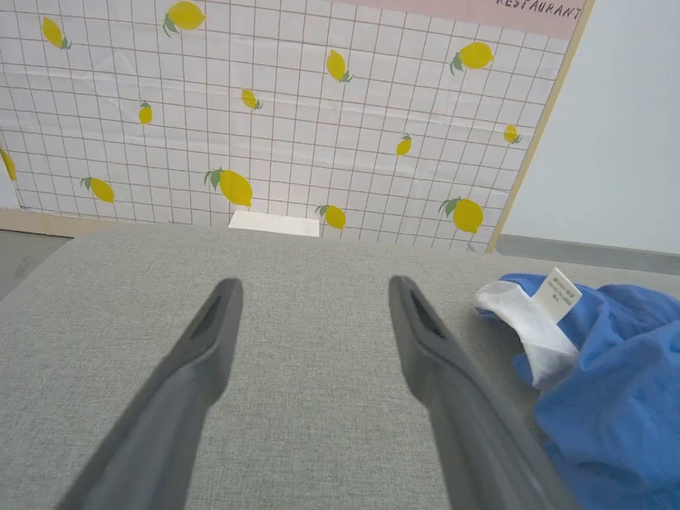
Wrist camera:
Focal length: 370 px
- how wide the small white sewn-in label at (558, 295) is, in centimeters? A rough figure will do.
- Best guess: 2 centimeters.
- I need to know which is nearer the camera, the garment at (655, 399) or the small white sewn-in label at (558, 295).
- The garment, by the look of it.
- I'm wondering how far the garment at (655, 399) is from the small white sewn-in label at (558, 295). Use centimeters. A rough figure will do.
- My estimate is 7 centimeters.
